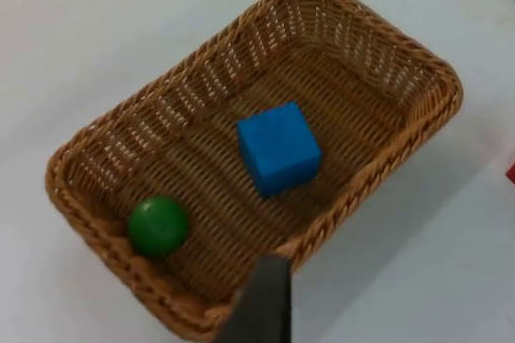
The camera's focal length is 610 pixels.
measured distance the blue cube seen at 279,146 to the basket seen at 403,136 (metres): 0.097
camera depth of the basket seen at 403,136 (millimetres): 476
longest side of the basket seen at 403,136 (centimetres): 29.7
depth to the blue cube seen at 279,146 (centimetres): 48.1
